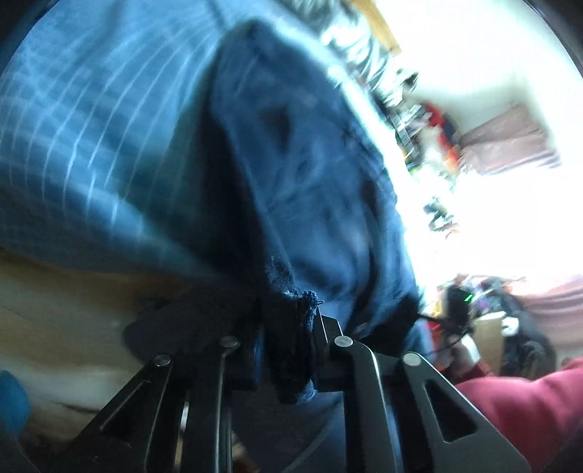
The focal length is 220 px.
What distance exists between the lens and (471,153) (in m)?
1.60

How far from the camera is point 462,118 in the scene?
1814 mm

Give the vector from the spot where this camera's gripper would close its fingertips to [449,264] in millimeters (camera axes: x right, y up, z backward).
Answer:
(1472, -132, -1546)

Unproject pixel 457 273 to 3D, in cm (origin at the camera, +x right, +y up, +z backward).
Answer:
(149.0, -23.8, -156.6)

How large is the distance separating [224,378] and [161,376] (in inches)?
0.86

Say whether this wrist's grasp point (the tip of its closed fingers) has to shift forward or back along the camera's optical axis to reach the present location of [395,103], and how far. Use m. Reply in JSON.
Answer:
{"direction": "forward", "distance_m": 1.249}

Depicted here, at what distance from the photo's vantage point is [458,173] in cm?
164.4

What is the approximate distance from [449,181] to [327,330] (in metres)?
2.28

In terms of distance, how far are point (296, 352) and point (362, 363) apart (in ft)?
0.12

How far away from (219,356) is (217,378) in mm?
11

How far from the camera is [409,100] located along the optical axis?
5.651ft

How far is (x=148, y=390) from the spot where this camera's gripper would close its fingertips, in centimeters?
9.2

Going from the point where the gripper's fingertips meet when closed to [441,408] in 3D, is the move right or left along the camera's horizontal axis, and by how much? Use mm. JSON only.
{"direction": "right", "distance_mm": 49}

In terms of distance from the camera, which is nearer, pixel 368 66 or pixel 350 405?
pixel 350 405

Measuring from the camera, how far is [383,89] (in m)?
1.26

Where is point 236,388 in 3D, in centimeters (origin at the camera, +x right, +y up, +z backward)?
(-1.8, -5.0, -6.6)

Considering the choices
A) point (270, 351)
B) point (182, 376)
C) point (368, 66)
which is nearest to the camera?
point (182, 376)

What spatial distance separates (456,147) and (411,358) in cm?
254.4

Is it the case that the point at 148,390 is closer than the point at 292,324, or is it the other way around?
the point at 148,390

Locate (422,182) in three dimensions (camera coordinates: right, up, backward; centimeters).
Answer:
(126.5, 60.0, -179.2)

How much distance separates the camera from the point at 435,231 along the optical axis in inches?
70.35

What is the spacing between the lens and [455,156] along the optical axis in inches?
64.79

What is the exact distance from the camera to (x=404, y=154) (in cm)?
175.7

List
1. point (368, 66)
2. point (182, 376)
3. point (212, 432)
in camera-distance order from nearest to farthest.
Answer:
point (212, 432), point (182, 376), point (368, 66)

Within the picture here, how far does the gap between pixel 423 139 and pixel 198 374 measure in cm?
244.3

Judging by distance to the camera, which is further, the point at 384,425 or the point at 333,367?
the point at 333,367

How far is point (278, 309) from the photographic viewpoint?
0.329 feet
